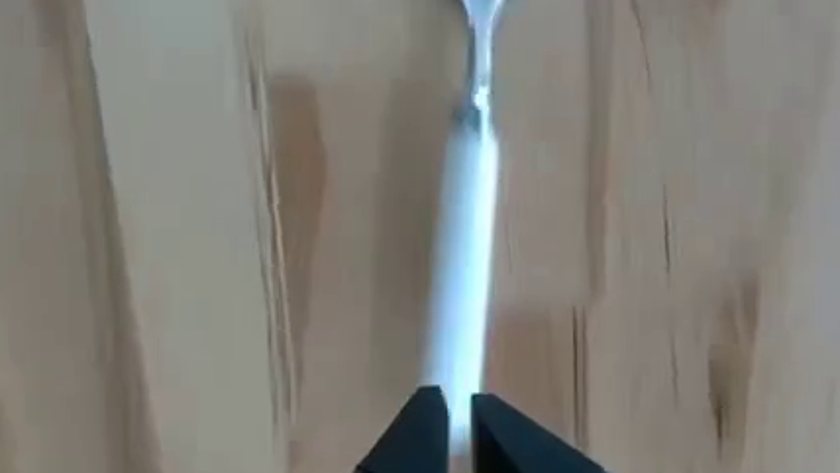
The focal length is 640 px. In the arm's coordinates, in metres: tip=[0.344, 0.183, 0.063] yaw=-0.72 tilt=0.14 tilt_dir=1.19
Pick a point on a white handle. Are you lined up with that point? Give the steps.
White handle: pixel (472, 161)
Going straight down, the gripper lands at: (461, 317)
Offset right in the picture ≈ 0.002 m
Offset up in the picture ≈ 0.042 m
Picture right, in the arm's axes = (cos(yaw), sin(yaw)) = (cos(-0.72), sin(-0.72)) = (0.752, -0.659)
Picture up, in the arm's axes = (-sin(yaw), cos(yaw)) = (0.659, 0.752)
Move = offset right · picture right + offset up · picture up = 0.002 · (0.752, -0.659) + 0.042 · (0.659, 0.752) = (0.029, 0.030) m
New position = tip + move = (0.344, 0.183) + (0.029, 0.030) = (0.373, 0.213) m
Length of the move = √(0.029² + 0.030²) = 0.042 m
Lined up (within 0.02 m)? 0.042 ≥ 0.02, so no
